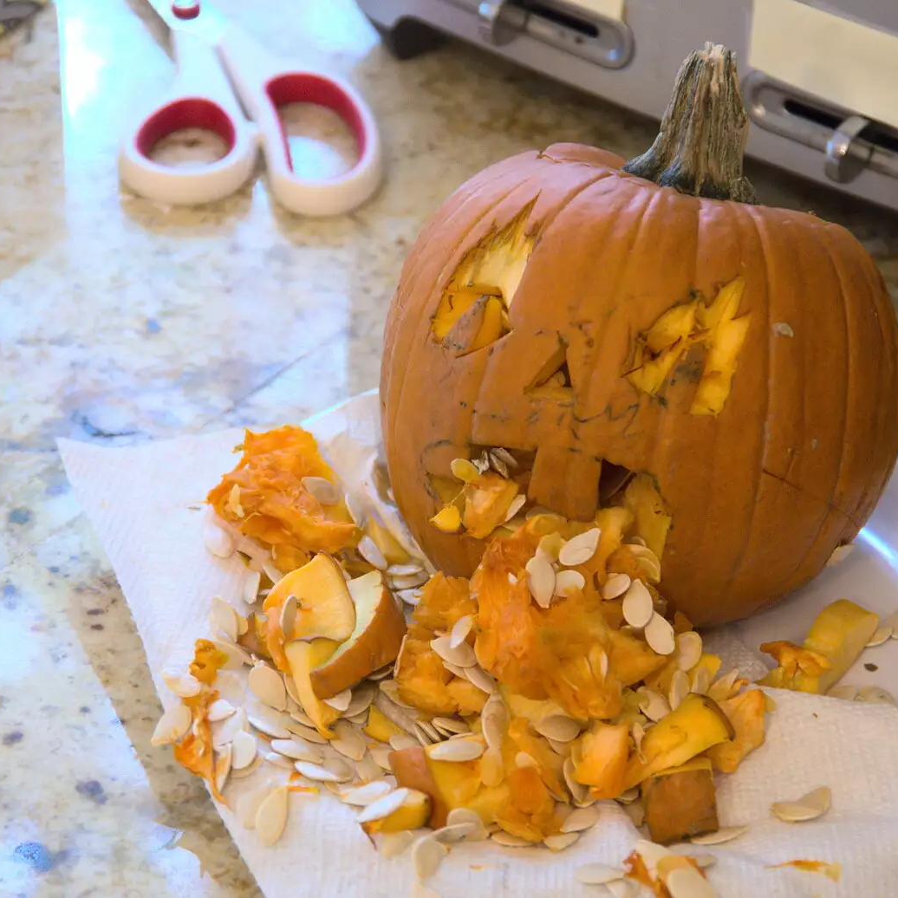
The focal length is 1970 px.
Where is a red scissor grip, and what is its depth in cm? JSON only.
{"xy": [185, 120], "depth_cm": 91.3}
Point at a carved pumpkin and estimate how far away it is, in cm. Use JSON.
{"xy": [650, 356], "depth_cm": 62.4}
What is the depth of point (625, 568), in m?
0.630
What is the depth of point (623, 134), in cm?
94.8
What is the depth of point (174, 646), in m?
0.648
